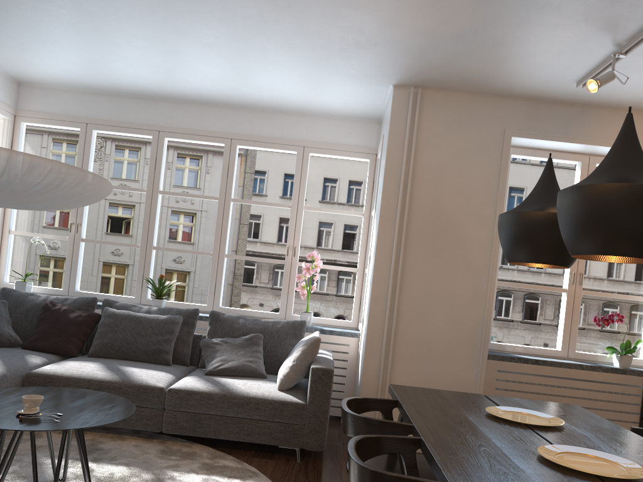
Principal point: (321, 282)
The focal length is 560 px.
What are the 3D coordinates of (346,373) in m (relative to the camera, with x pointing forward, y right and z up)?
(4.91, 0.22, -0.80)

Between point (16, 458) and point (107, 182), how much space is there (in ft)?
5.55

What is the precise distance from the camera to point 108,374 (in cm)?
382

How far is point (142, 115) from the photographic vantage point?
525cm

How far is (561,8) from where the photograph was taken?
292cm

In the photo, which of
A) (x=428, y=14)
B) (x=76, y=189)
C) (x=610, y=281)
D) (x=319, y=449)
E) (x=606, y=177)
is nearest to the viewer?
(x=606, y=177)

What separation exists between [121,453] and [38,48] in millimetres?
3153

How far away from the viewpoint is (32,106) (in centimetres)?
527

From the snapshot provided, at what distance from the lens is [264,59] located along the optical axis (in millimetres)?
4056

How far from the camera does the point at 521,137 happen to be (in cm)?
425

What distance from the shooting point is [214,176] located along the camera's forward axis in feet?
198

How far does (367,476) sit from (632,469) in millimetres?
976

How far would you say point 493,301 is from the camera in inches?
168

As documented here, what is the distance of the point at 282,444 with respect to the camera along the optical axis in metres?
3.71

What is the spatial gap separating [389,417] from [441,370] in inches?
62.5

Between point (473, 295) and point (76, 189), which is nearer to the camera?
point (76, 189)

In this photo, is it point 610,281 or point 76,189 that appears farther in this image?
point 610,281

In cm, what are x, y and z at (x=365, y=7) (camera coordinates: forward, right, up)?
(313, 25, 155)

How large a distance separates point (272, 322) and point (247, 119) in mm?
1991

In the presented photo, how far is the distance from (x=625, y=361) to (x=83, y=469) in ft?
12.7

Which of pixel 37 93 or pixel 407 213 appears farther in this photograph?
pixel 37 93

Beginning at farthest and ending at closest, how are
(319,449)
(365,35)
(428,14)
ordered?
1. (319,449)
2. (365,35)
3. (428,14)

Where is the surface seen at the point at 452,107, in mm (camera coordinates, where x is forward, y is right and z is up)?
(4274, 1008, 1349)
